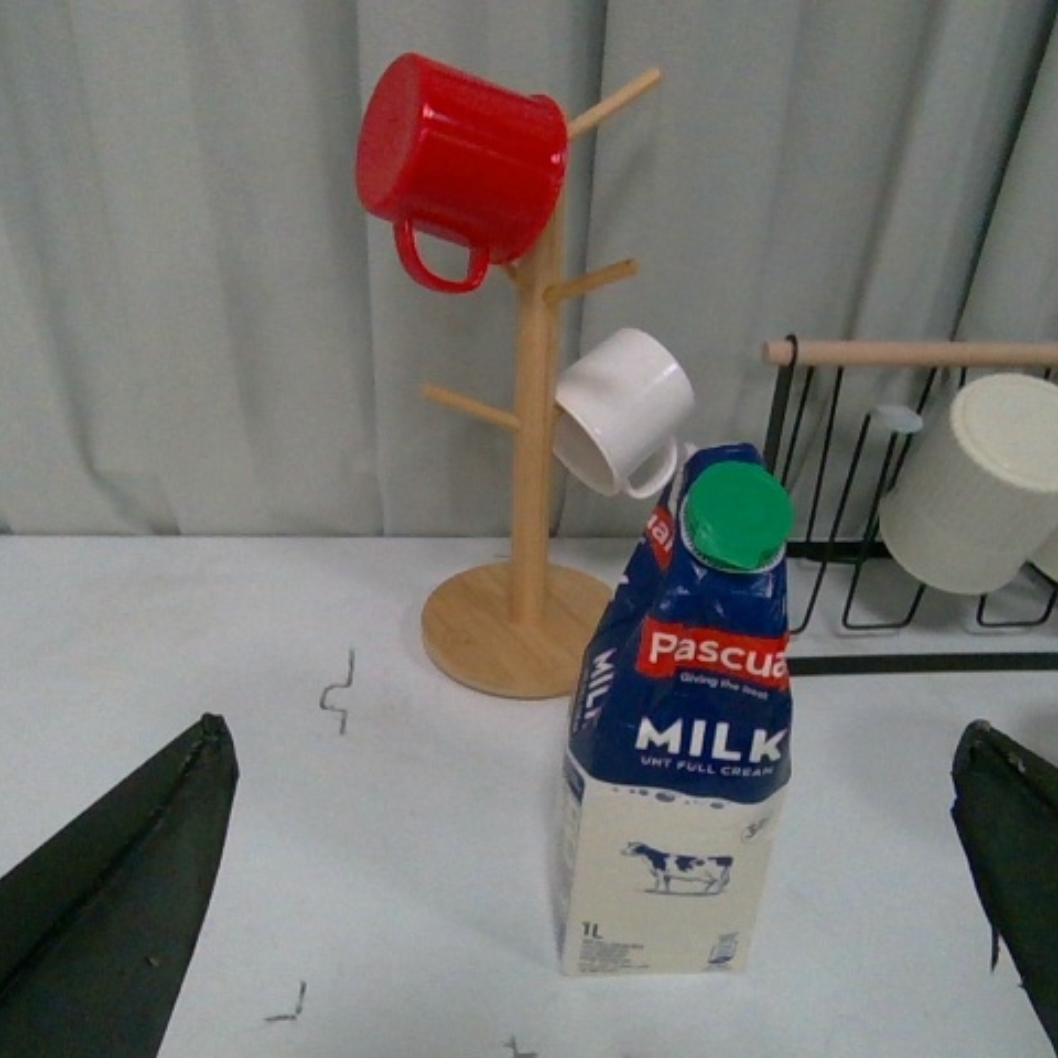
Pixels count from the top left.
Q: What does the cup at 461,155 measure across?
A: 8.9 cm.
Q: Tell me how far into the scene the cup at 461,155 sits, measured from the camera.
A: 34.9 cm.
